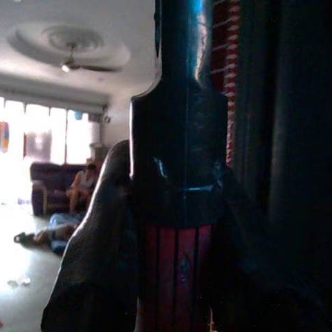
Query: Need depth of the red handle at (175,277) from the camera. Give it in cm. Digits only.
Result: 7
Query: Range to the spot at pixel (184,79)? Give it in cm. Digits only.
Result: 6
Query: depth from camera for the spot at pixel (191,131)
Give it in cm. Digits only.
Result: 6
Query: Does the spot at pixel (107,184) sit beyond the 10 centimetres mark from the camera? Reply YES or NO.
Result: NO.
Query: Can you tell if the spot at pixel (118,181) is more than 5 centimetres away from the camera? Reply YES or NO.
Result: YES.
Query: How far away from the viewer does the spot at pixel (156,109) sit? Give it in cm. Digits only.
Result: 6
